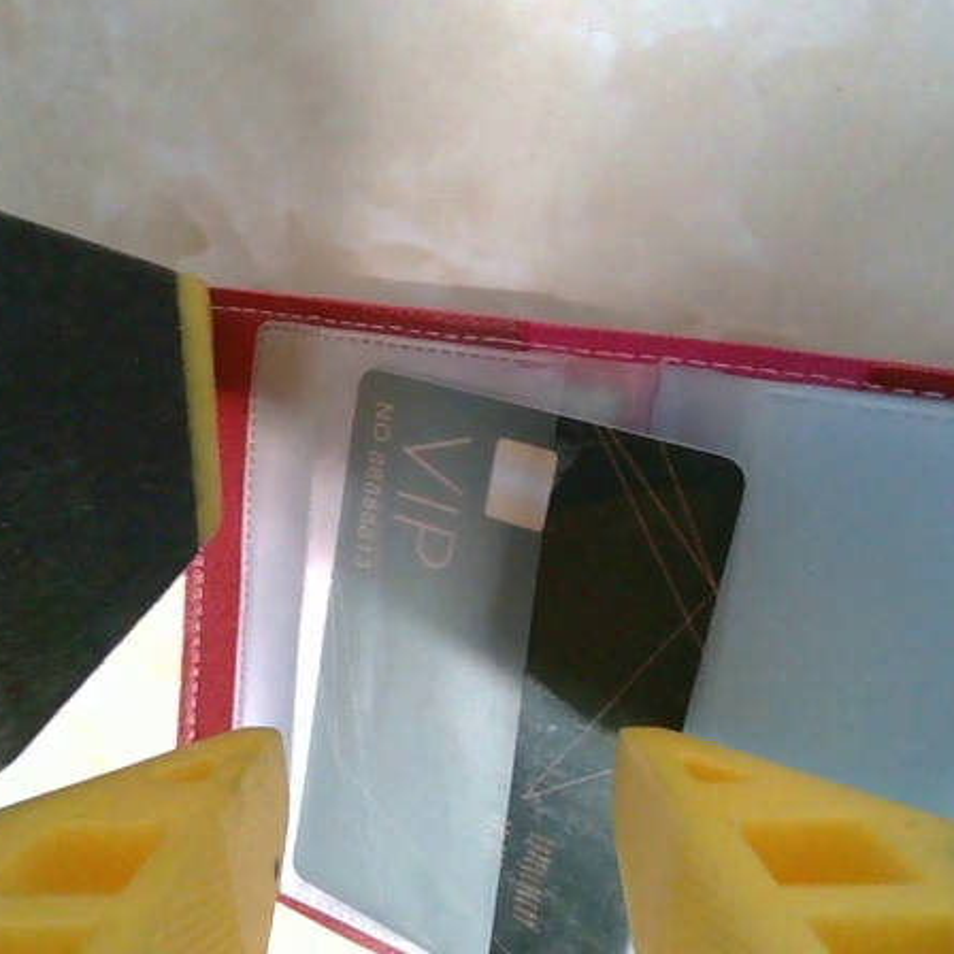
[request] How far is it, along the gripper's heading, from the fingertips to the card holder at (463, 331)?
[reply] roughly 4.9 cm
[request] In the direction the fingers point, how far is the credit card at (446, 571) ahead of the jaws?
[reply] roughly 3.9 cm
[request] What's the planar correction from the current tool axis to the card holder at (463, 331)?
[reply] right: 0.2 cm, up: 3.5 cm
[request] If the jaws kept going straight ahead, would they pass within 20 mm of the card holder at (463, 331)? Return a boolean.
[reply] false
